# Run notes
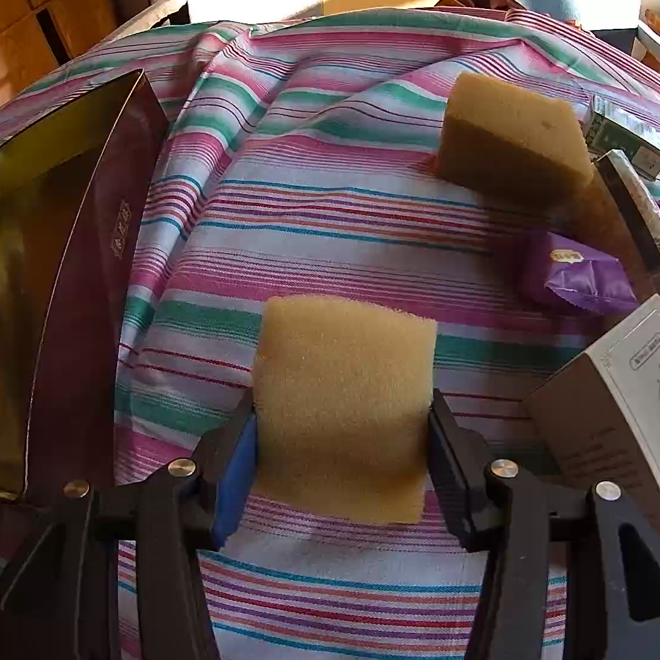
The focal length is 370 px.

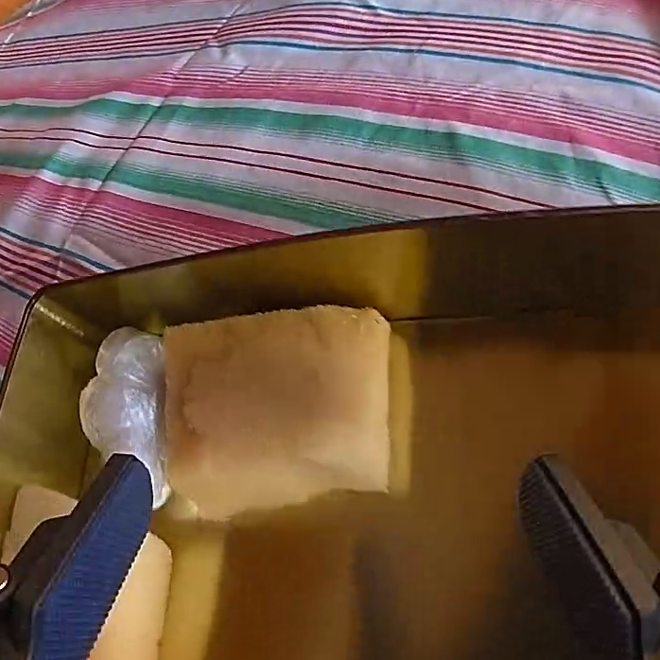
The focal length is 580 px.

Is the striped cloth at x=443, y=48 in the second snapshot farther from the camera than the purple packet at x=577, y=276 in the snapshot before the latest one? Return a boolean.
True
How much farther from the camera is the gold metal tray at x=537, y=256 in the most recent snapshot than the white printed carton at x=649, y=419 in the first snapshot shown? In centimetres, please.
7.7 centimeters
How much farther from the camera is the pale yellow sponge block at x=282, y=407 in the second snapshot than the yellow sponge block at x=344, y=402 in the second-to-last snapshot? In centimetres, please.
6.5 centimeters
